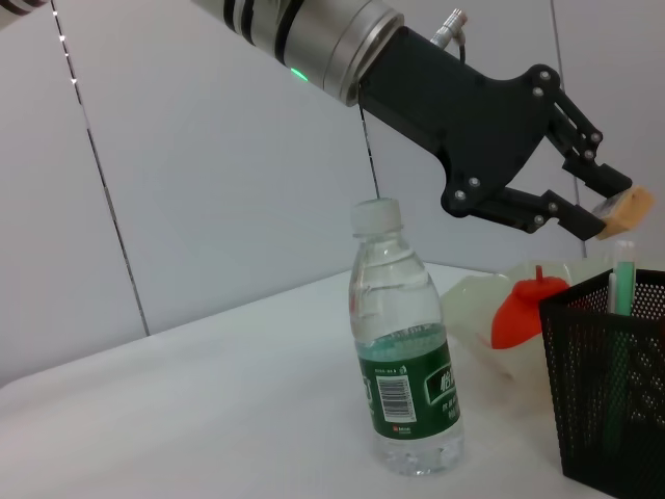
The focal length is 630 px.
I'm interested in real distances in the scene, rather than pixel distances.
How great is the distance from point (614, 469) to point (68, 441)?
0.465 metres

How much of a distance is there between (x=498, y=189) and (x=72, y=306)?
2.238 ft

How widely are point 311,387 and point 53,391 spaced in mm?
336

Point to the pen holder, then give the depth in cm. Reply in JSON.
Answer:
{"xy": [612, 386], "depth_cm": 32.9}

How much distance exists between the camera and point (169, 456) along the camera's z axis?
50.8 centimetres

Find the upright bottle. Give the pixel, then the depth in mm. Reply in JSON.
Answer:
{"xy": [402, 355], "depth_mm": 387}

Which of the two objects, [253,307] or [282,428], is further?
[253,307]

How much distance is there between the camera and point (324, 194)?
0.983 meters

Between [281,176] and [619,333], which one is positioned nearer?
[619,333]

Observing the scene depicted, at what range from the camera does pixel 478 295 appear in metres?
0.598

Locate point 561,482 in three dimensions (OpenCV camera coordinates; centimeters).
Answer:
(13.0, 13.6, 37.2)

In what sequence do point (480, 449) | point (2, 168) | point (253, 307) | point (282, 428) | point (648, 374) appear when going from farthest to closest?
point (253, 307), point (2, 168), point (282, 428), point (480, 449), point (648, 374)

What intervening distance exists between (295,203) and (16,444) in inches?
19.90

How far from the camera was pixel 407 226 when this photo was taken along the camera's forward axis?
0.980 meters

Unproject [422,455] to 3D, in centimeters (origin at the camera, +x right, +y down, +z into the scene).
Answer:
(5.2, 12.9, 39.9)

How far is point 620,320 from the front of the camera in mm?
313

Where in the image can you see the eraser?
[626,208]

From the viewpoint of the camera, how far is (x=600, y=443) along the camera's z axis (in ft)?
1.141

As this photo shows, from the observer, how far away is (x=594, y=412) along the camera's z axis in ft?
1.135

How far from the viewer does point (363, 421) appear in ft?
1.639
